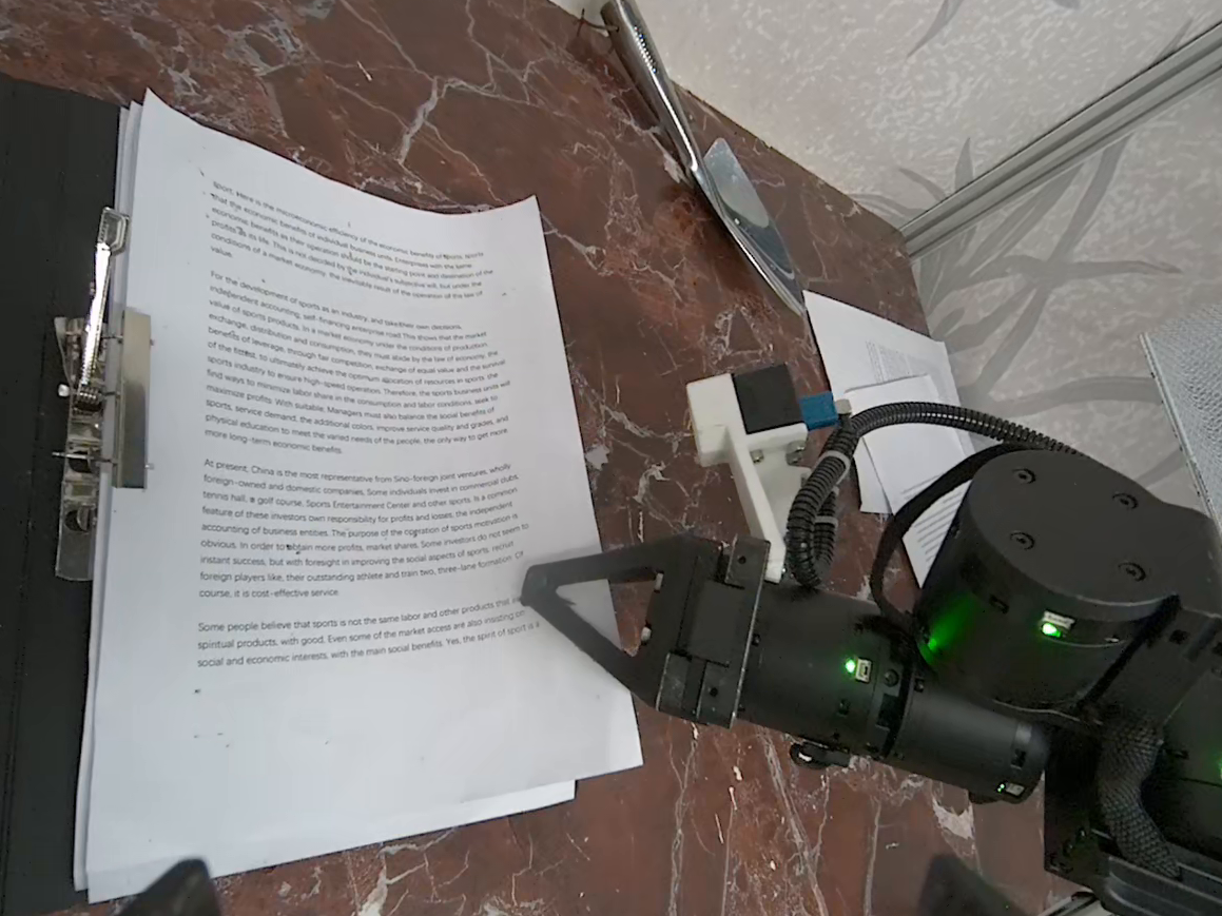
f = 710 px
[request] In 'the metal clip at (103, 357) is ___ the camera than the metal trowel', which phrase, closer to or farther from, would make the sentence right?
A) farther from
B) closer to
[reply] B)
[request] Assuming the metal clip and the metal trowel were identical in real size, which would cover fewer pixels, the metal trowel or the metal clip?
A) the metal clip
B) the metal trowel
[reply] B)
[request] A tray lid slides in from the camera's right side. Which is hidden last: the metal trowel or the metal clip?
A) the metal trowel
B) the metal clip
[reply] B)
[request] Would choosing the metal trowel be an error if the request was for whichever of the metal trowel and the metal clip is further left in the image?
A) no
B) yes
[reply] B)
